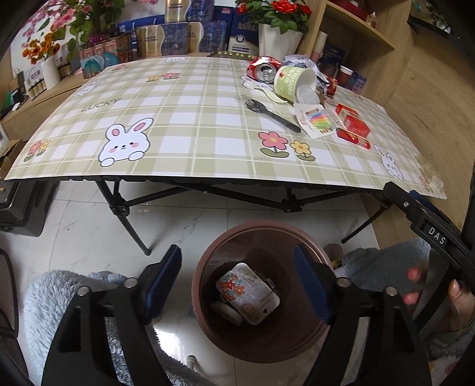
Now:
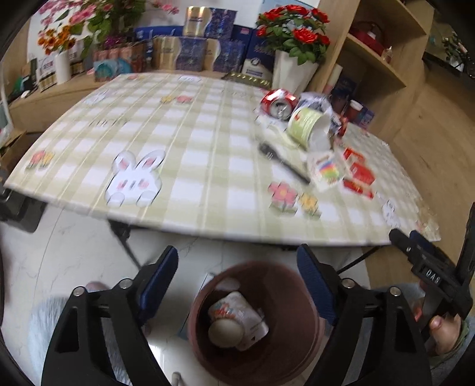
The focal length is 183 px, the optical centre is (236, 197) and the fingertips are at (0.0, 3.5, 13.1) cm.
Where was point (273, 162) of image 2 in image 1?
[261, 115]
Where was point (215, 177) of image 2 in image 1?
[203, 132]
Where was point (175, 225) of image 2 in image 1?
[165, 173]
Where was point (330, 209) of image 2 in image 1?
[325, 154]
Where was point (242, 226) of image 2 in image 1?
[232, 170]
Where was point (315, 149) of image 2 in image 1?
[303, 102]
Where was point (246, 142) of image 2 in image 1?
[233, 101]
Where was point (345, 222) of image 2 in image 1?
[342, 166]
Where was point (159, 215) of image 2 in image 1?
[149, 167]
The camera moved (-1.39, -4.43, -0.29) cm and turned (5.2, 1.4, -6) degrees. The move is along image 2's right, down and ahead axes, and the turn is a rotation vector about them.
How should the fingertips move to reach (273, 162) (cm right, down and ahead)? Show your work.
In image 1: (261, 115)
Lens distortion: too large to triangulate
Depth by eye ≈ 28.7 cm
Right of the camera ≈ 6.1 cm
Down from the camera ≈ -5.6 cm
From the fingertips = (right, down, depth) - fingertips = (6.1, -5.6, 28.7) - (0.0, 3.5, 13.1) = (6.1, -9.1, 15.6) cm
Would the fingertips close on that exact spot? no
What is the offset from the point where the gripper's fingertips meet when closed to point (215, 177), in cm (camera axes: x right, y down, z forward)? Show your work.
In image 1: (203, 132)
Lens distortion: too large to triangulate
Depth by eye ≈ 23.5 cm
Right of the camera = (x - centre x) × depth / focal length = (215 - 236) × 23.5 / 183 = -2.7 cm
Down from the camera = (y - centre y) × depth / focal length = (177 - 197) × 23.5 / 183 = -2.6 cm
From the fingertips = (right, down, depth) - fingertips = (-2.7, -2.6, 23.5) - (0.0, 3.5, 13.1) = (-2.7, -6.1, 10.4) cm
Would the fingertips close on that exact spot? no
